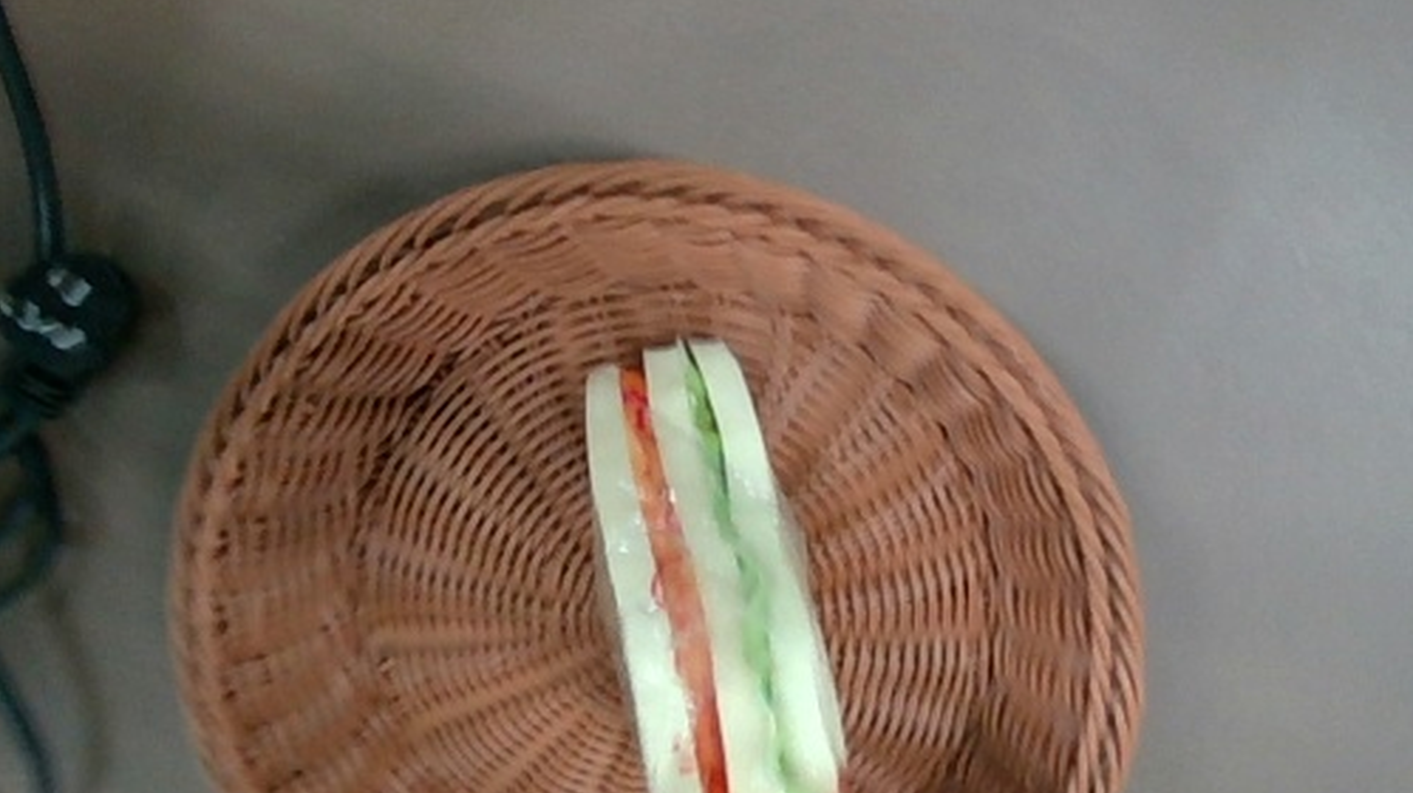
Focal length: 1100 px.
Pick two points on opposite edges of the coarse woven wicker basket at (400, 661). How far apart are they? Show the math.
True size ≈ 28.5 cm
Edges: (174, 611), (1139, 611)
Apparent size = 1139 − 174 = 965 px
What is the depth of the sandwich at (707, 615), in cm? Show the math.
True size ≈ 5.0 cm
Edges: (617, 635), (809, 594)
Apparent size = √((809 − 617)² + (635 − 594)²) = 196 px
Distance = focal length × true size / apparent size = 1100 × 5.0 / 196 = 28.1 cm
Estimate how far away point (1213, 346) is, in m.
0.35
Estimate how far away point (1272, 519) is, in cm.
36.0
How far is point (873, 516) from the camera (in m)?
0.35
